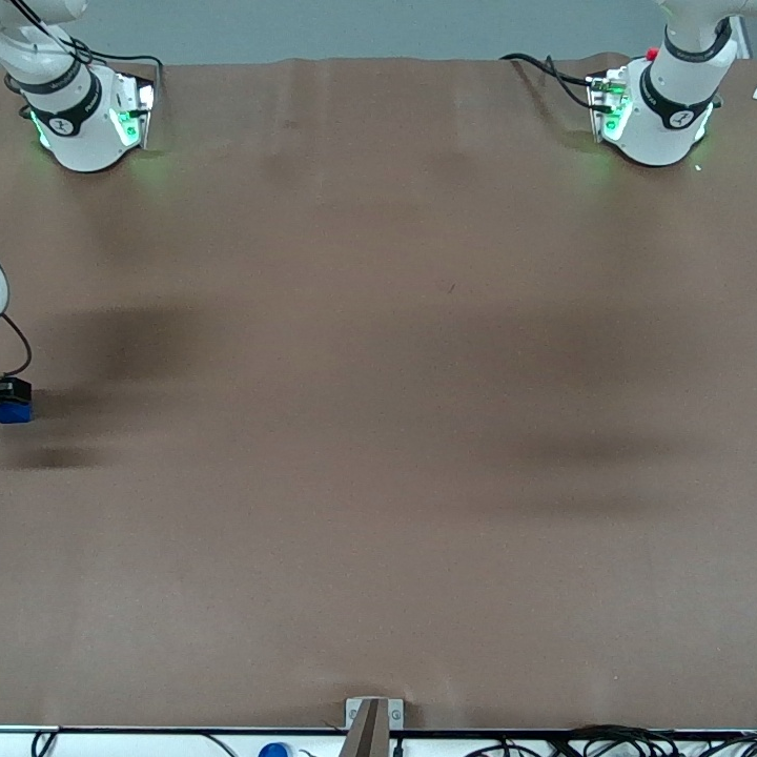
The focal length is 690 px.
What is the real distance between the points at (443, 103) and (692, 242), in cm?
52.3
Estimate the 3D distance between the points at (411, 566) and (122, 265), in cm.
72.1
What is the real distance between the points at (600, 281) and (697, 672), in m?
0.624
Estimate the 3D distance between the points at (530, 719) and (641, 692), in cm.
16.1
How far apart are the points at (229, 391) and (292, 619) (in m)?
0.373
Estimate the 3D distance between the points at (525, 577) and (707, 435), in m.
0.373
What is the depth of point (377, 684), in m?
0.971
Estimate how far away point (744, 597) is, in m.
1.008
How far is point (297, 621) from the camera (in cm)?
101.1
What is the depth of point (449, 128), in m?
1.302
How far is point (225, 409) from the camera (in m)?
1.131
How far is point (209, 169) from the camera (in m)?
1.296
